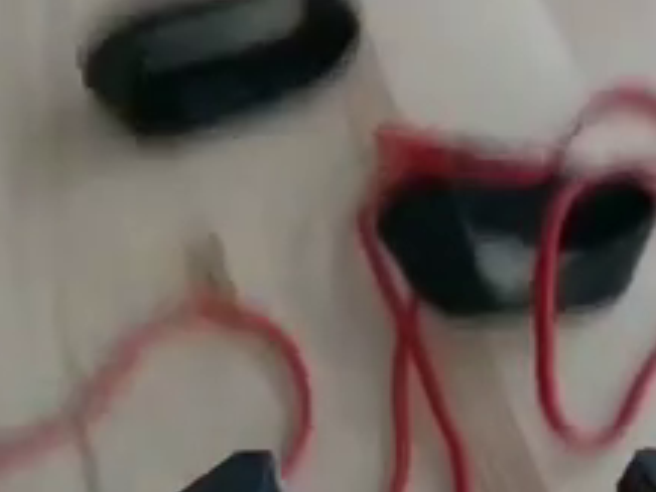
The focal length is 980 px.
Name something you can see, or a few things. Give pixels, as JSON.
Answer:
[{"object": "red rubber bands", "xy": [548, 252]}]

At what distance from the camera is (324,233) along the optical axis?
0.191 m

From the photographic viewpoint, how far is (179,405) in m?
0.169

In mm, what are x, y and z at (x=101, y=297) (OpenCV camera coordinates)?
(-40, 9, 177)

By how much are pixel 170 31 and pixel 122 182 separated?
0.100 ft

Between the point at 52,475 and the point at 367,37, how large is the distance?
113 mm

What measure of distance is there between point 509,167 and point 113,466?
95 mm

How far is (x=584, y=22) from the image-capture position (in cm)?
23.0

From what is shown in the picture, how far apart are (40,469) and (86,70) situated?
0.076m

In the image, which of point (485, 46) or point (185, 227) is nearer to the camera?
point (185, 227)

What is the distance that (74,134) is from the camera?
0.634 feet

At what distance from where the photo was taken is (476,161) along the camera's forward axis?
0.202m

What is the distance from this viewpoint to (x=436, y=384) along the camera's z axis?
17.6 centimetres

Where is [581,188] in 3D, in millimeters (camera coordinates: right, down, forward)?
(46, -10, 179)

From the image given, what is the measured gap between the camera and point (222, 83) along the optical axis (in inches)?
7.68

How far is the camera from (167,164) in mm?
193

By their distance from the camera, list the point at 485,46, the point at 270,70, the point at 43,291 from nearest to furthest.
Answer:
the point at 43,291 < the point at 270,70 < the point at 485,46

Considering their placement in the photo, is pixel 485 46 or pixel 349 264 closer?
pixel 349 264
